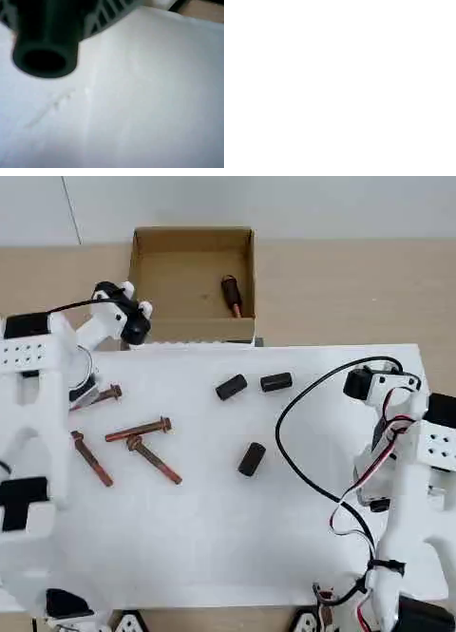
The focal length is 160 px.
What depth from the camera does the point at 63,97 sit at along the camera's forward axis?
0.21 meters

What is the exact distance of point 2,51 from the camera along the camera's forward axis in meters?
0.18
